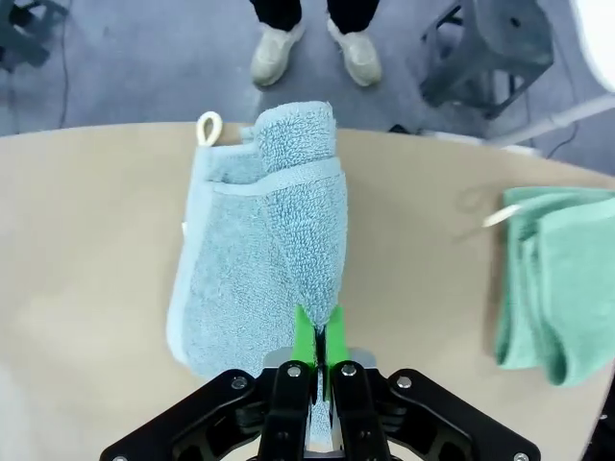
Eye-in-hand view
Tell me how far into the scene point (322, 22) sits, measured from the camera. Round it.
113 cm

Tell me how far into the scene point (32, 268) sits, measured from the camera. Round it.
28 cm

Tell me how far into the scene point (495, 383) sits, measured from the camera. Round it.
29 cm

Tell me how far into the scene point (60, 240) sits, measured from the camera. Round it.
28 cm

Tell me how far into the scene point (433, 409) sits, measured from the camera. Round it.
8 cm

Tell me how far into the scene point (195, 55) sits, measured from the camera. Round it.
113 cm

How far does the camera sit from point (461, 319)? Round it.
29 cm

